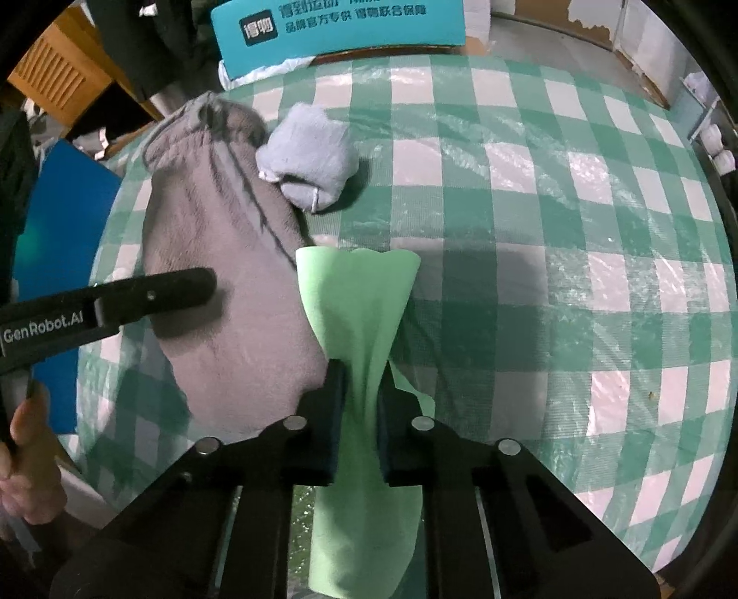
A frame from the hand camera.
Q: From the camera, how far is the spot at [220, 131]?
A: about 5.3 inches
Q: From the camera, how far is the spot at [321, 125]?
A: about 4.5 inches
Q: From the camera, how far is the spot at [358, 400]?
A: about 4.1 inches
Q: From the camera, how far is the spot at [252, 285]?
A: about 5.2 inches
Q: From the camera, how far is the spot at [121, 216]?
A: about 7.8 inches
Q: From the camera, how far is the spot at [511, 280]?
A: about 5.2 inches
